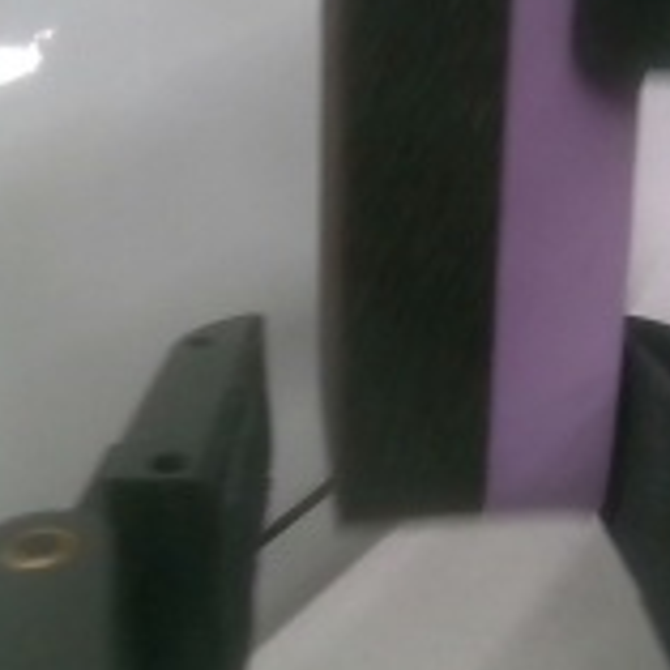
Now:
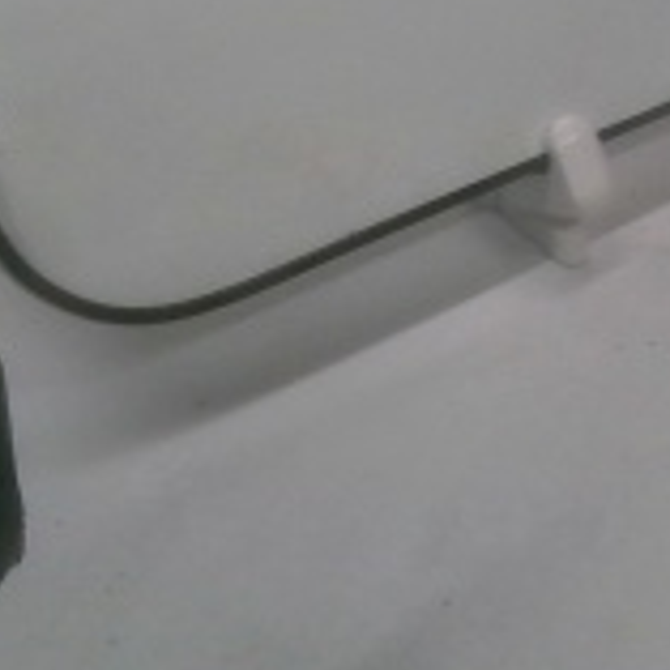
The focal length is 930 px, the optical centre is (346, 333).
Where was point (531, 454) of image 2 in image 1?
out of view
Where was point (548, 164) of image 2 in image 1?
out of view
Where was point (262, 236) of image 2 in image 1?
out of view
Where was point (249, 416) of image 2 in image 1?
out of view
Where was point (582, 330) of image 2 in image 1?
out of view
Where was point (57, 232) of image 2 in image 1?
out of view
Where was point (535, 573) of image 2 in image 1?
out of view
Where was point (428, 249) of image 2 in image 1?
out of view
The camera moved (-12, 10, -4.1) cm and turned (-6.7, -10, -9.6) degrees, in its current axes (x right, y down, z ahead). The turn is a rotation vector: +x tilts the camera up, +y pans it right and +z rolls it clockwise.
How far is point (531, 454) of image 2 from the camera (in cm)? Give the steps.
Same point in image 1: out of view, so can't triangulate
Estimated depth ≈ 18.7 cm
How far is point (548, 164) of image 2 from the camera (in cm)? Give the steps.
Same point in image 1: out of view, so can't triangulate
Estimated depth ≈ 20.9 cm
